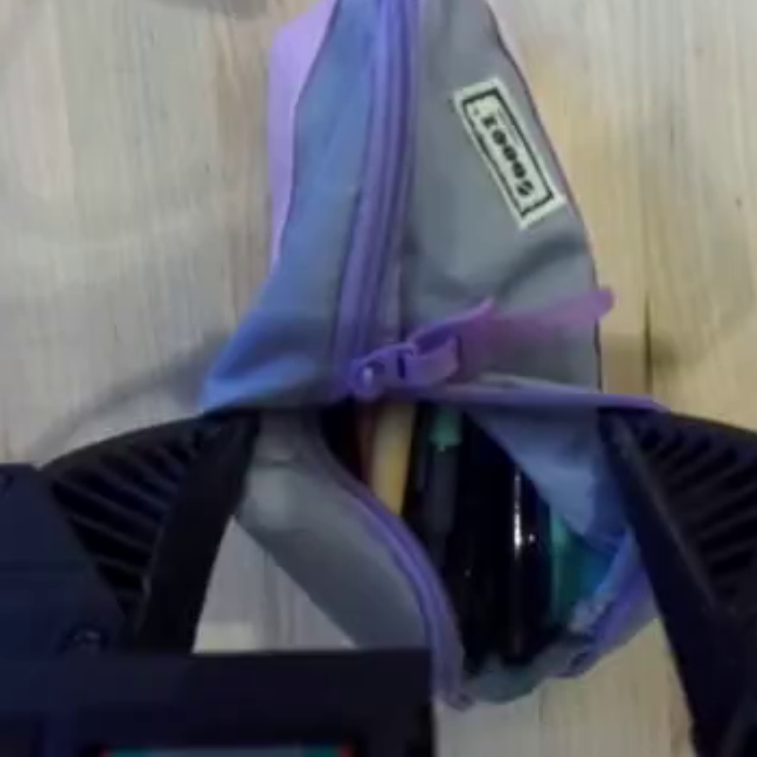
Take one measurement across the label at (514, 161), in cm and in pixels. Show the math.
Actual span: about 3.9 cm
Edge pixels: (473, 85), (544, 216)
Apparent span = sqrt((544 - 473)^2 + (216 - 85)^2) = 149 px
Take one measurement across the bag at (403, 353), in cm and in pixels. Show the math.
Actual span: about 19.9 cm
Edge pixels: (279, 38), (533, 684)
Apparent span = sqrt((533 - 279)^2 + (684 - 38)^2) = 694 px
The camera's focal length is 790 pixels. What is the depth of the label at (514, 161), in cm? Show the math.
Distance from the camera = focal length * actual span / apparent span = 790 * 3.9 / 149 = 20.7 cm
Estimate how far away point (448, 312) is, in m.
0.200
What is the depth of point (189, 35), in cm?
25.0
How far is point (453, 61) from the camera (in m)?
0.203
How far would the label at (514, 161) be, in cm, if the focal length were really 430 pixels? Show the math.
Distance from the camera = focal length * actual span / apparent span = 430 * 3.9 / 149 = 11.3 cm
